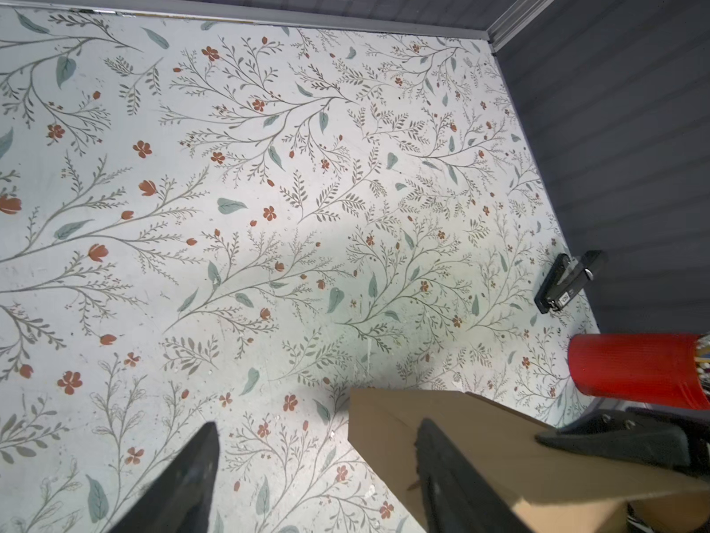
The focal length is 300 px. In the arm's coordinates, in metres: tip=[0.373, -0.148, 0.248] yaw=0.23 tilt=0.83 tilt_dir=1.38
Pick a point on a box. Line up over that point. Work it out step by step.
Box: pixel (563, 491)
Going straight down, the gripper lands at: (222, 380)
Error right in the picture ≈ 0.138 m
Error up in the picture ≈ -0.038 m
Picture right, in the arm's axes = (cos(yaw), sin(yaw)) = (cos(0.23), sin(0.23)) = (0.974, 0.228)
Picture up, in the arm's axes = (-sin(yaw), cos(yaw)) = (-0.228, 0.974)
Move = error right * picture right + error up * picture up = 0.138 * (0.974, 0.228) + (-0.038) * (-0.228, 0.974) = (0.143, -0.006) m
Goal = tip + move = (0.373, -0.148) + (0.143, -0.006) = (0.516, -0.154) m
Distance to move = sqrt(0.143^2 + (-0.006)^2) = 0.143 m
Already lined up (within 0.02 m)? 0.143 >= 0.02, so no
